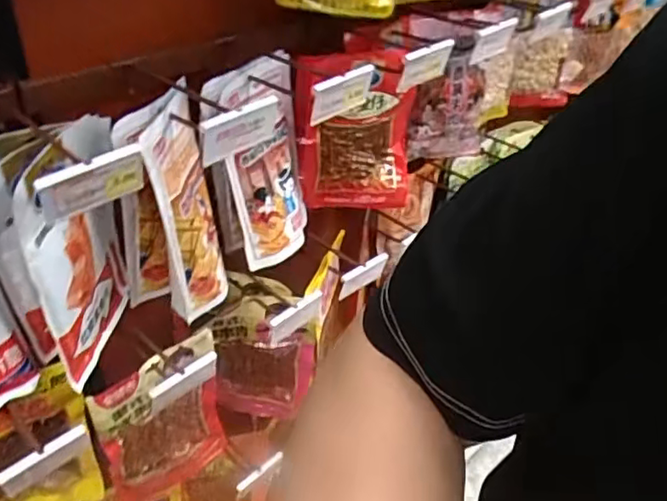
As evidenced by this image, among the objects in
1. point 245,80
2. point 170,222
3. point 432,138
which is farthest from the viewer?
point 432,138

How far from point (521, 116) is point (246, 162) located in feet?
2.582

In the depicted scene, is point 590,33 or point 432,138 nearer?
point 432,138

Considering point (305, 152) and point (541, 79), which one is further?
point (541, 79)

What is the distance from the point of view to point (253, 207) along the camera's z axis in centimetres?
77.2

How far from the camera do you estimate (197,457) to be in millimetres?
891

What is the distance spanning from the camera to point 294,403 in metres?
0.932

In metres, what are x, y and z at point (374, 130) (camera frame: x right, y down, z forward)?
(0.056, -0.163, 0.833)

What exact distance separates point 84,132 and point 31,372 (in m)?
0.264

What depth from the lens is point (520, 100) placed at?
132.9 cm

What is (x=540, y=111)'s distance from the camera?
4.367ft

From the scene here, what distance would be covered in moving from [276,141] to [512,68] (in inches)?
25.20

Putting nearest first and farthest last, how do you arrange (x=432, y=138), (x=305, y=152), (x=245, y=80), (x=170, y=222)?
(x=170, y=222)
(x=245, y=80)
(x=305, y=152)
(x=432, y=138)

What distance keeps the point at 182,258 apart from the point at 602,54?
118.9 centimetres

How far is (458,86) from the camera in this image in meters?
1.049

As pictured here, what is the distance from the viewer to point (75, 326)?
25.48 inches

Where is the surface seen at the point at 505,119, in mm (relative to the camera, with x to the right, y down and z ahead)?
(363, -276, 1289)

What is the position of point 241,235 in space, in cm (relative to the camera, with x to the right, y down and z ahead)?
(-12.3, -2.0, 81.7)

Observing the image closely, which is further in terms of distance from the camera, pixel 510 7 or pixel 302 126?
pixel 510 7

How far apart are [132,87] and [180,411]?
16.37 inches

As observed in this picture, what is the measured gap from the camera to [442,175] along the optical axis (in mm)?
1134

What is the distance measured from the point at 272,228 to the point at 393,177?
0.199 meters

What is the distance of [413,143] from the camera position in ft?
3.487
